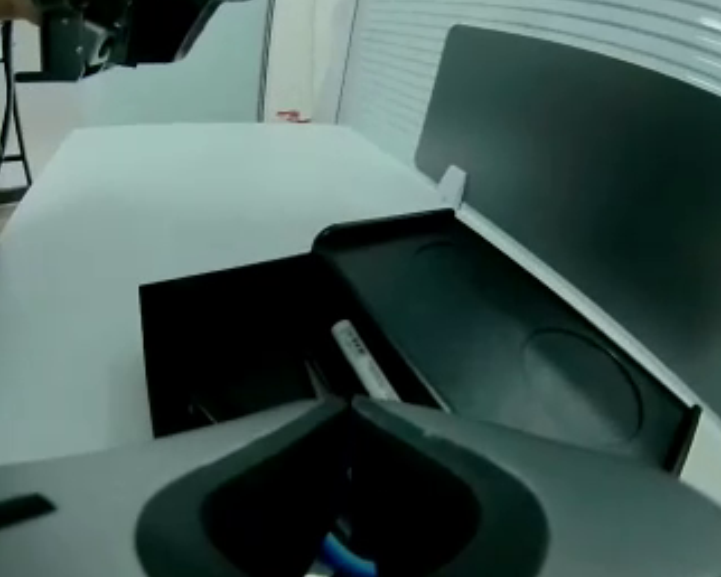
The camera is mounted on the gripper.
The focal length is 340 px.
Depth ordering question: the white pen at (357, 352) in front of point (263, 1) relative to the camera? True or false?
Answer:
True
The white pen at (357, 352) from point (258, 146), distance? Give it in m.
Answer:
About 0.487 metres
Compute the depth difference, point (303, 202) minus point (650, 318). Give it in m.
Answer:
About 0.133 metres
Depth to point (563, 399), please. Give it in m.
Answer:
About 0.165 metres
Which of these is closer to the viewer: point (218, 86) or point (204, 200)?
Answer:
Point (204, 200)
